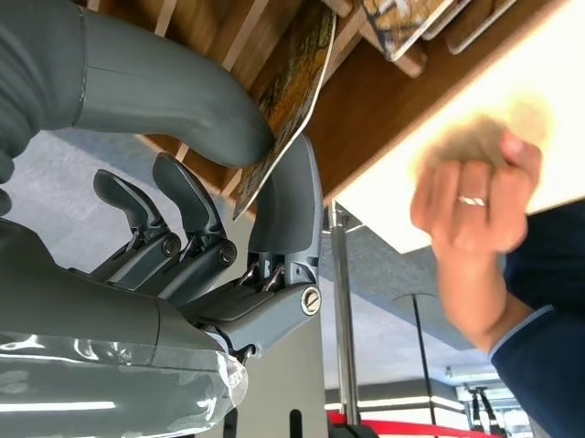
pixel (452, 173) depth from viewpoint = 12.8 inches
deeper object, pixel (494, 217) vs pixel (493, 155) = pixel (493, 155)
pixel (443, 182) camera range = 12.9 inches
d(pixel (452, 173), pixel (494, 217)) = 1.8 inches
